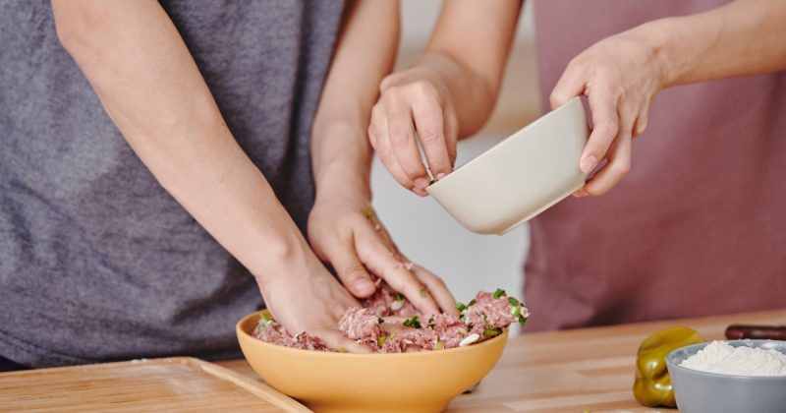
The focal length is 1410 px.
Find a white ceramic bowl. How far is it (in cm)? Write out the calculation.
Pixel: (519, 174)
Endpoints: (454, 215), (588, 129)
Size in pixels = sqrt((588 - 454)^2 + (215 - 129)^2) = 159 px
Actual size ≈ 12.8 cm
Distance from the camera = focal length * actual size / size in pixels = 1410 * 12.8 / 159 = 113.5 cm
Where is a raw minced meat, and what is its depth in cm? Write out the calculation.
Pixel: (409, 328)
Endpoints: (253, 334), (529, 315)
Size in pixels = sqrt((529 - 253)^2 + (334 - 315)^2) = 277 px
Actual size ≈ 23.1 cm
Distance from the camera = focal length * actual size / size in pixels = 1410 * 23.1 / 277 = 117.6 cm
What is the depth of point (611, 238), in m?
1.681
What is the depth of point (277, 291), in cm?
125.3
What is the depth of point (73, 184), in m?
1.340
